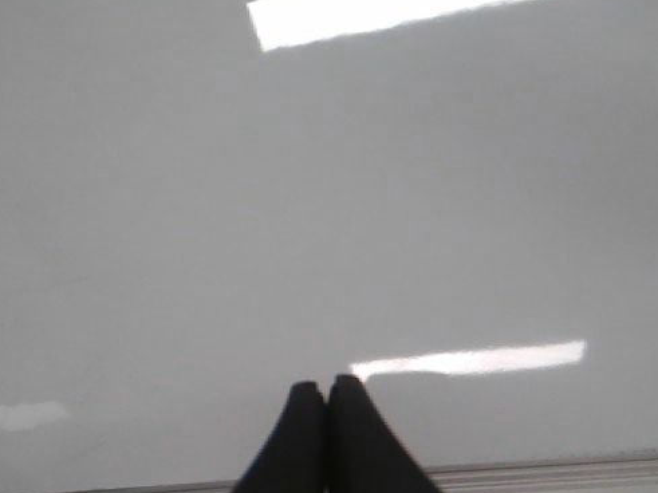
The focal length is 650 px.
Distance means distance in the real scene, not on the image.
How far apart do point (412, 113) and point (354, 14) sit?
0.174 feet

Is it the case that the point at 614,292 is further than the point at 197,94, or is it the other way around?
the point at 197,94

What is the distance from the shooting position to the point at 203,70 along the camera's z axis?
0.296 meters

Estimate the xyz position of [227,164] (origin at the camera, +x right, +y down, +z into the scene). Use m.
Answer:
(-0.045, -0.036, 0.287)

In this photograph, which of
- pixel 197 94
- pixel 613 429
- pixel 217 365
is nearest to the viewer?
pixel 613 429

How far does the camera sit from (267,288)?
27.5 centimetres

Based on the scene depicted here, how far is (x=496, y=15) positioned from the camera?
281mm

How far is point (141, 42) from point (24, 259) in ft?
0.366

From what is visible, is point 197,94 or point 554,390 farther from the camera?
point 197,94

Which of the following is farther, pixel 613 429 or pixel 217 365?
pixel 217 365

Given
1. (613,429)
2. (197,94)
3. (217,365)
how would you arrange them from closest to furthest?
(613,429) → (217,365) → (197,94)

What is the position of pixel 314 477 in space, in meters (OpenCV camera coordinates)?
(-0.002, 0.029, 0.082)

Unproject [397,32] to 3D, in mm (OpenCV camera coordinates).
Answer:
(30, -93, 287)

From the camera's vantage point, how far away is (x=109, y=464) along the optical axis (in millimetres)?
273

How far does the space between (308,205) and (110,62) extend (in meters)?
0.117

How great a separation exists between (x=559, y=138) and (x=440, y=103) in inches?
1.99

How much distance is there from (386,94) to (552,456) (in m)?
0.160

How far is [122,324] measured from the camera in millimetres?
282

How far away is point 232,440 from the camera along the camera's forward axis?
0.267 m

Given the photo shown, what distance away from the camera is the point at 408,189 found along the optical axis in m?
0.273

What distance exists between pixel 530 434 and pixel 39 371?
0.205 metres

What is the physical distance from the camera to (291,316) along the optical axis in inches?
10.69

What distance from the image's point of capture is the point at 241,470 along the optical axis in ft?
0.869
